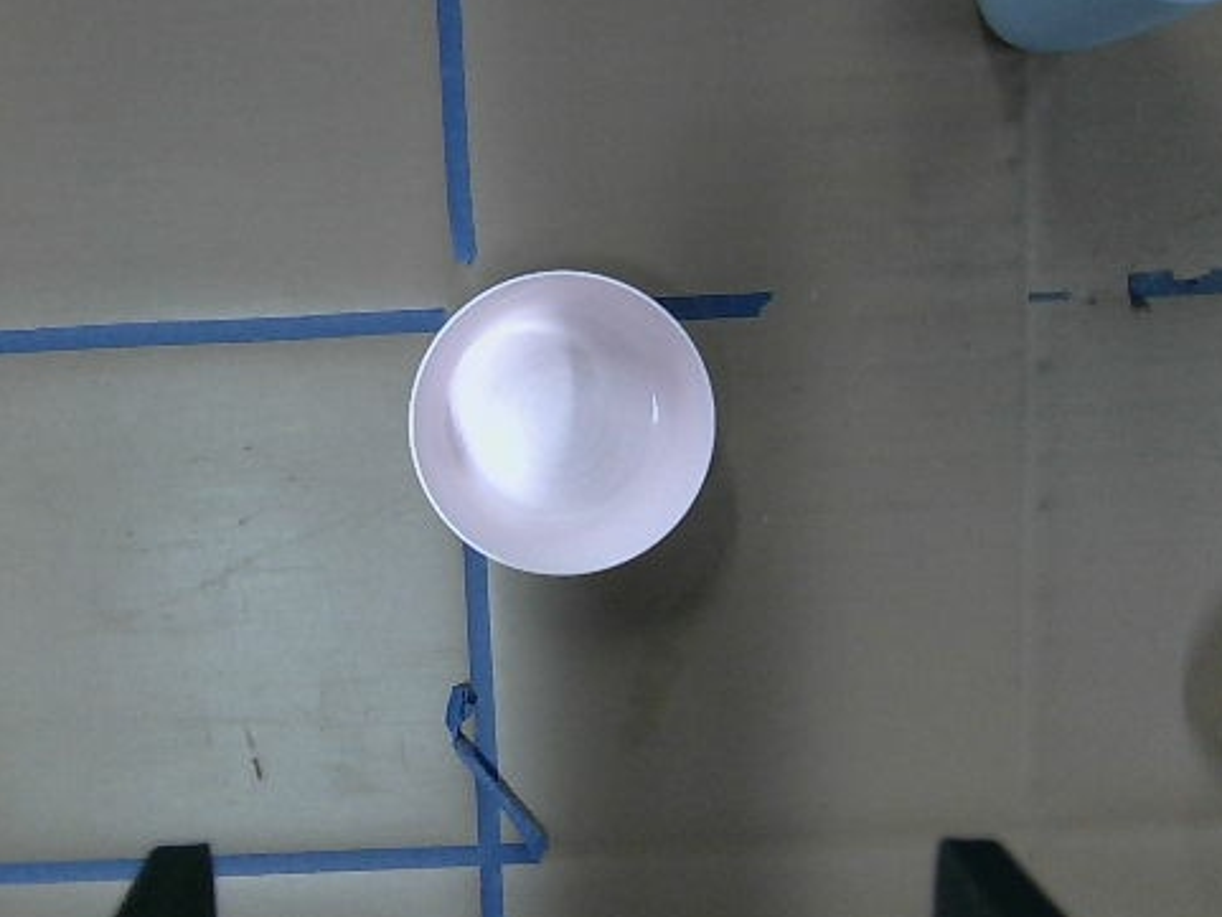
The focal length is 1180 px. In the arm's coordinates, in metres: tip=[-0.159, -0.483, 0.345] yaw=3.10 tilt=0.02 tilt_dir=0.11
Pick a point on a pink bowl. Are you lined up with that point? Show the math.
Pink bowl: at (560, 425)
Going straight down, the gripper lands at: (534, 478)
Error right in the image ~ 0.011 m
Error up in the image ~ 0.023 m
Image right, in the arm's axes = (cos(yaw), sin(yaw)) = (cos(3.10), sin(3.10)) = (-0.999, 0.042)
Image up, in the arm's axes = (-sin(yaw), cos(yaw)) = (-0.042, -0.999)
Move = error right * image right + error up * image up = 0.011 * (-0.999, 0.042) + 0.023 * (-0.042, -0.999) = (-0.012, -0.023) m
Target = tip + move = (-0.159, -0.483) + (-0.012, -0.023) = (-0.171, -0.506) m
Distance to move = sqrt((-0.012)**2 + (-0.023)**2) = 0.026 m
Lined up (within 0.02 m)? 0.026 >= 0.02, so no
